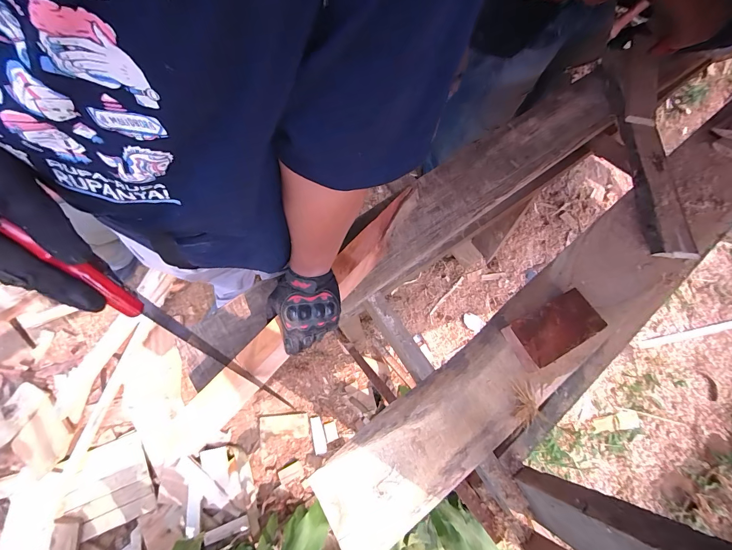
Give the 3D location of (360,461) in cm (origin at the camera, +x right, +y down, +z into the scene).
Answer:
(-0.9, 32.0, 56.9)

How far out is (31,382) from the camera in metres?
1.19

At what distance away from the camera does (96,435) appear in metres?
1.15

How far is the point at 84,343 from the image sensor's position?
1.26 metres

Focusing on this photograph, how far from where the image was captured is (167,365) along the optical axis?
3.840 feet

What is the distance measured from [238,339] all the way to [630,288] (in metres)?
0.78

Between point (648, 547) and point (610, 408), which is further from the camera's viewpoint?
point (610, 408)

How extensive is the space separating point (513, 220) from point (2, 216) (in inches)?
47.44

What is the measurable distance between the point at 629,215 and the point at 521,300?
31.8 cm

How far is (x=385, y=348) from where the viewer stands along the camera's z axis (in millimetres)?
1249

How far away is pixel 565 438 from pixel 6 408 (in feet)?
7.44

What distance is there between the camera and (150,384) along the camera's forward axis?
1160mm

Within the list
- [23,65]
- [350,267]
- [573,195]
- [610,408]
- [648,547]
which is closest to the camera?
[23,65]

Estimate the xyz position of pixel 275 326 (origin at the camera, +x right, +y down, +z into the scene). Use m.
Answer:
(-0.150, 0.084, 0.544)

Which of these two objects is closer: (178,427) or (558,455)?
(178,427)

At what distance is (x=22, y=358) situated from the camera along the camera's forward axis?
1214 mm

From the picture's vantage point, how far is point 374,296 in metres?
0.68

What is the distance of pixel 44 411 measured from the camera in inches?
46.30

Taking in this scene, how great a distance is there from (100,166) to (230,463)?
1.14 metres

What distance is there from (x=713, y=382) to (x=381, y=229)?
2061 millimetres

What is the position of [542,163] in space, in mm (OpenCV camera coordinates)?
(421, -265, 789)

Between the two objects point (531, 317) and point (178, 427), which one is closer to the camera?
point (531, 317)

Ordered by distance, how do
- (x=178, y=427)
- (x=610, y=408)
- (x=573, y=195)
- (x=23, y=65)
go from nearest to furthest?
(x=23, y=65)
(x=178, y=427)
(x=573, y=195)
(x=610, y=408)
